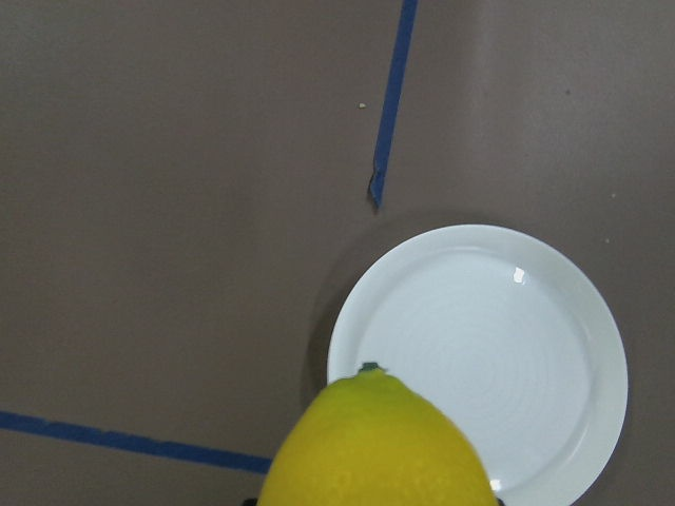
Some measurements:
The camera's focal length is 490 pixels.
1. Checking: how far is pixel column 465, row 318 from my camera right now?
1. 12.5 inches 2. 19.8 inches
1
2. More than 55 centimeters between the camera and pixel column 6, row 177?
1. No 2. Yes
1
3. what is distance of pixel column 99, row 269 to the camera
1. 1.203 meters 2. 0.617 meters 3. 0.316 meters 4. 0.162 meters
3
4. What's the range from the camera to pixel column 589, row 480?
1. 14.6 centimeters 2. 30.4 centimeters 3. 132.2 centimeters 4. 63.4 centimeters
2
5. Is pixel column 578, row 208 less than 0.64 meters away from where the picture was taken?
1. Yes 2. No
1
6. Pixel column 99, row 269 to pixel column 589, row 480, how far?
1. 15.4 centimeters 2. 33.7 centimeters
2
